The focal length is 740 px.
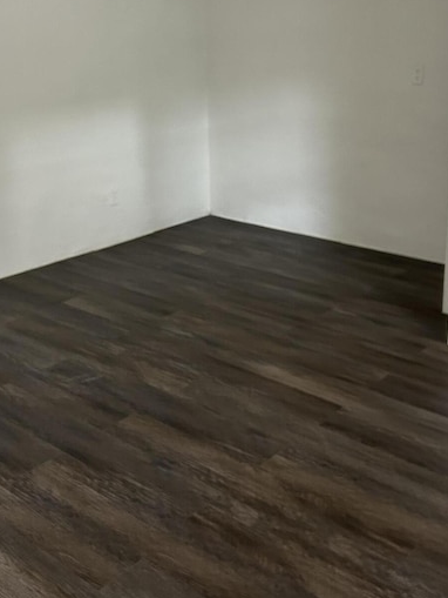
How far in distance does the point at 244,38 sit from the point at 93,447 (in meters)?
3.43

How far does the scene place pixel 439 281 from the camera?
14.4 feet

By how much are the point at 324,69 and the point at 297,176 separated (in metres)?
0.78

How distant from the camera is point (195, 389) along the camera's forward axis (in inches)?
129

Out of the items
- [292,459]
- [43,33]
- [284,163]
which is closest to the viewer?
[292,459]

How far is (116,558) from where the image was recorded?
7.62 ft

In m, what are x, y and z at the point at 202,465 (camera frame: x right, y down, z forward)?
(-0.08, 0.59, 2.75)

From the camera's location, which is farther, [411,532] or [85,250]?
[85,250]

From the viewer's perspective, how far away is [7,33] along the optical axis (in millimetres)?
4255

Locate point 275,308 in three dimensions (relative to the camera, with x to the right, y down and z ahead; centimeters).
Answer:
(28, 5, 409)

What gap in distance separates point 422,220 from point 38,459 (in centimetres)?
291

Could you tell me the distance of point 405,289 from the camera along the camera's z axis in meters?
4.28

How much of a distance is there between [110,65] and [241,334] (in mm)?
2219

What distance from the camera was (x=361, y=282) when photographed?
14.5 ft

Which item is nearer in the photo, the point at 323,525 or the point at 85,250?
the point at 323,525

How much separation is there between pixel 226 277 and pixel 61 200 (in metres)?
1.22

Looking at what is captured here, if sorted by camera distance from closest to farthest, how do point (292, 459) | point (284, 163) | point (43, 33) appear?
1. point (292, 459)
2. point (43, 33)
3. point (284, 163)

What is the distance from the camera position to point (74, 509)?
2542 mm

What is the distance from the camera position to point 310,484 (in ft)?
8.65

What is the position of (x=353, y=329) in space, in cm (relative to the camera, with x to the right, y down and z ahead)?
(66, 15, 379)

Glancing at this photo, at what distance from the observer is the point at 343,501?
2.55 meters

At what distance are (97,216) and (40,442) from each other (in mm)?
2441

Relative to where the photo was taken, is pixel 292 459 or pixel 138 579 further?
pixel 292 459
